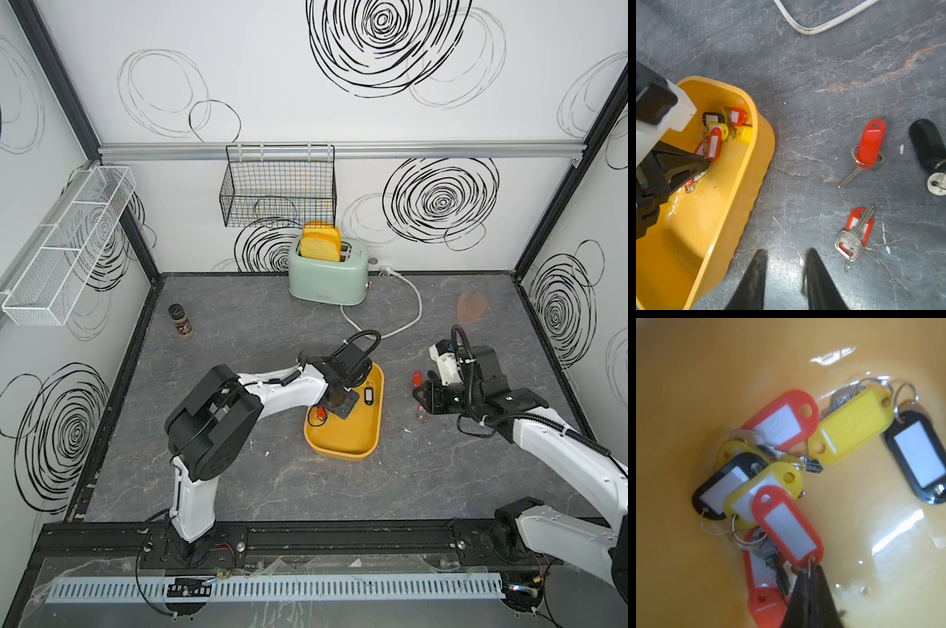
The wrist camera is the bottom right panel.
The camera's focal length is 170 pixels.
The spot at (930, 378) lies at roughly 8 centimetres from the camera.
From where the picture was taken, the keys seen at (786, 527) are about 9 centimetres away.
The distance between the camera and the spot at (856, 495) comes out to 9 centimetres.
